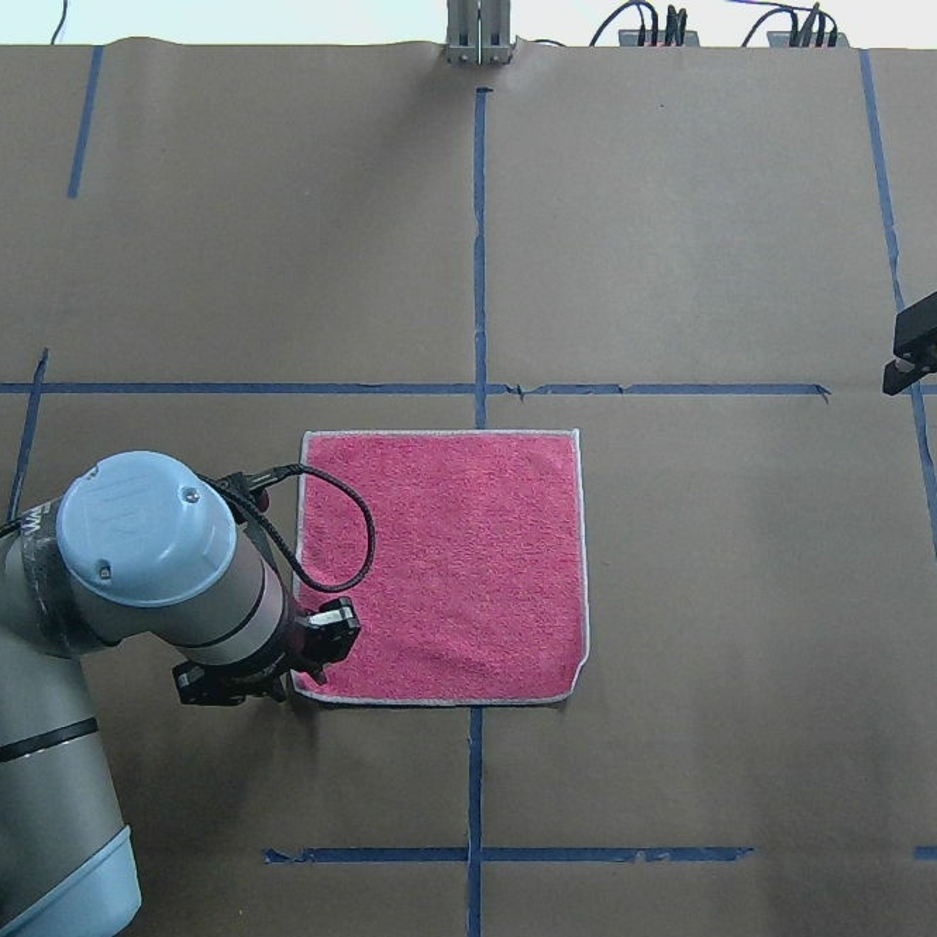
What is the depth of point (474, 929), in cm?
73.7
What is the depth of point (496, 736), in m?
0.786
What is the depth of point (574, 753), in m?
0.785
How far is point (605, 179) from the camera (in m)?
0.980
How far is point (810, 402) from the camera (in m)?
0.896
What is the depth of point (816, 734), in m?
0.790
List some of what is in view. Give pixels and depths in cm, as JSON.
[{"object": "aluminium frame post", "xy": [478, 33], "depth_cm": 99.2}]
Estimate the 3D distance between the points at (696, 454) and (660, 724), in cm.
24.2
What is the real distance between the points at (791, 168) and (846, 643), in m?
0.480
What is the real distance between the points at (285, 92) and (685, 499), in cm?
59.4
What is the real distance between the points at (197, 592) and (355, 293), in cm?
49.0
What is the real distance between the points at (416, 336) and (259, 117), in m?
0.303
